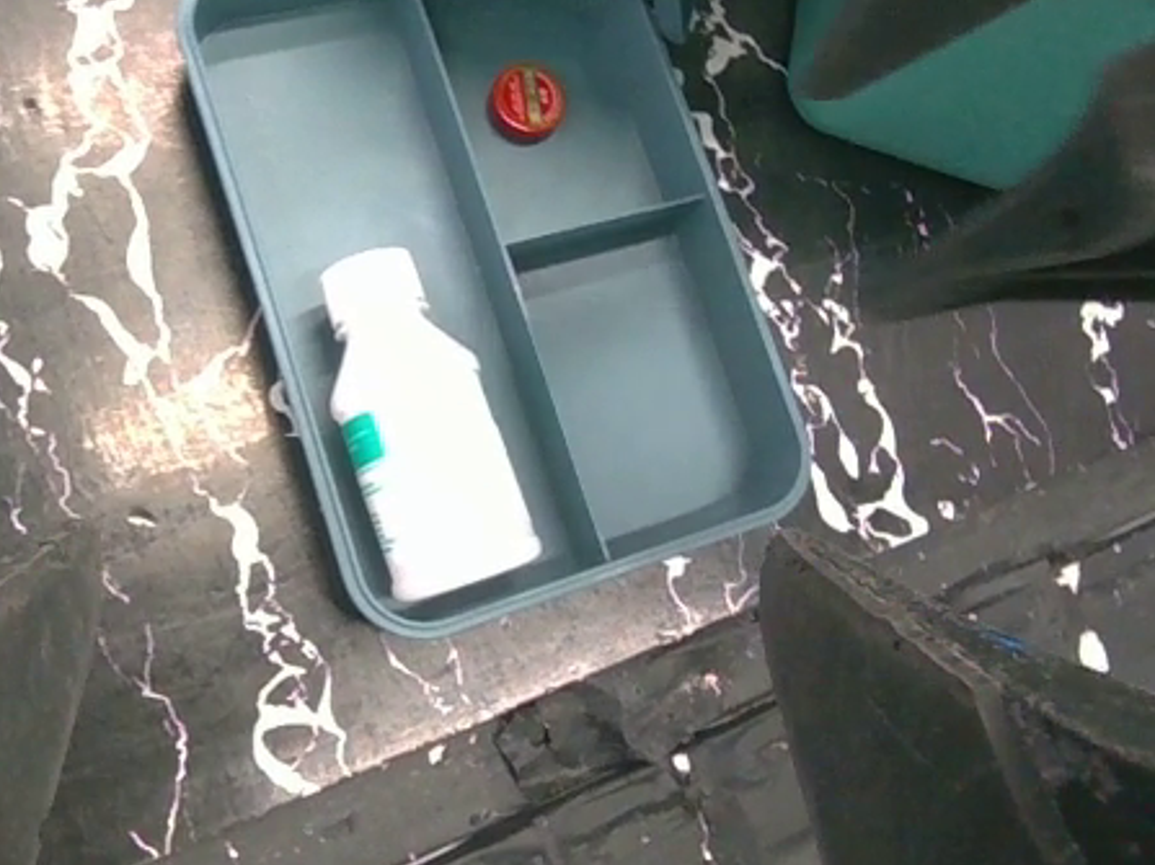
Operator: Would taping a card over the right half of the image leave the lid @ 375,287 mostly uncovered?
Robot: yes
Operator: If the photo were mistakenly rotated 180 degrees and then flipped left-to-right, which side of centre would the lid be on, left or right?
Robot: left
Operator: Would the NumPy slice img[:, :img.shape[1] // 2] include the part of the tray @ 352,42?
Robot: yes
